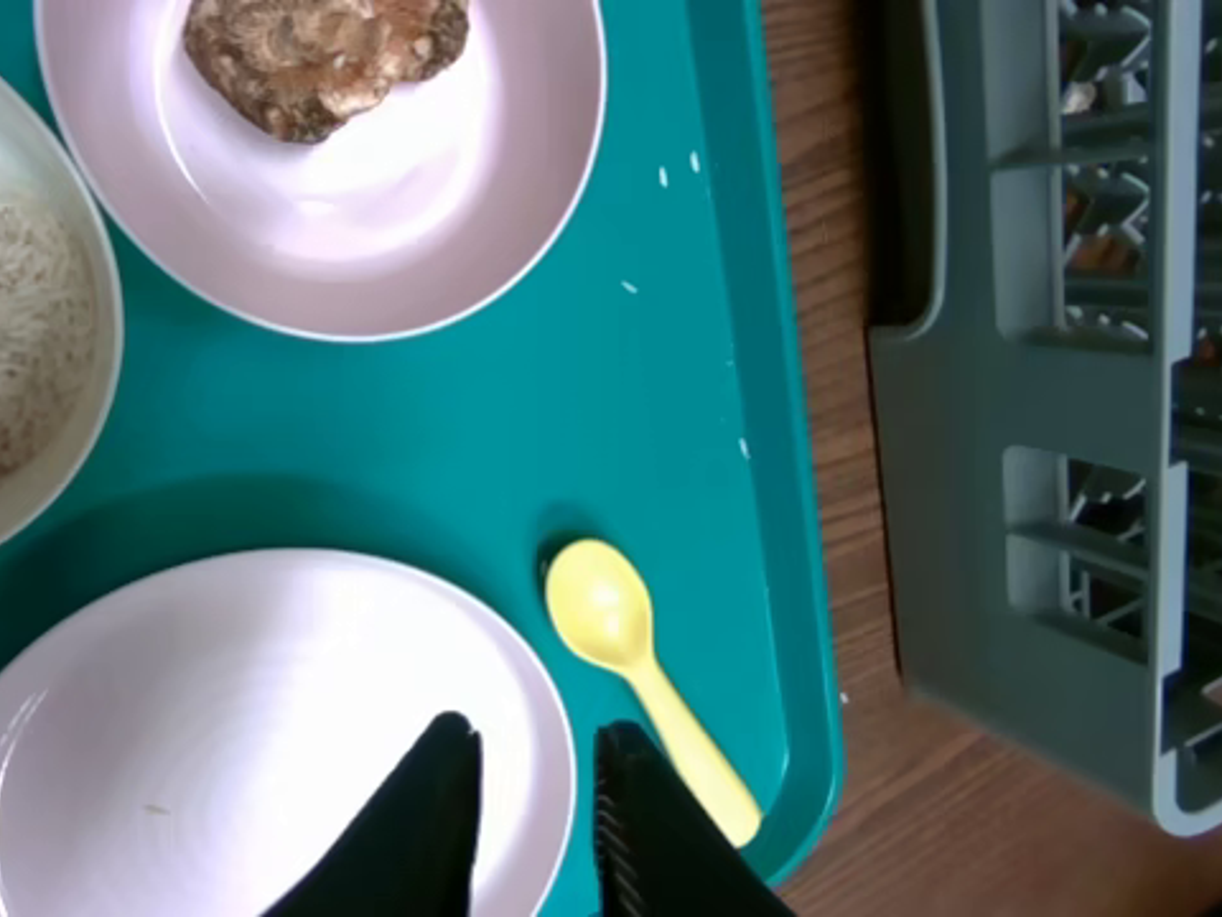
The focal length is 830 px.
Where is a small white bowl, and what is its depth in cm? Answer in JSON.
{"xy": [352, 238], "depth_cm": 22.3}
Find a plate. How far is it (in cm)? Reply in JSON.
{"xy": [166, 760], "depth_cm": 24.3}
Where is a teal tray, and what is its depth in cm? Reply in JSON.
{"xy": [591, 416], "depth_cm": 26.7}
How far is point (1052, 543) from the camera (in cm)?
26.0
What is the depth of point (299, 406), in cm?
23.5
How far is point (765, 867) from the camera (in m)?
0.330
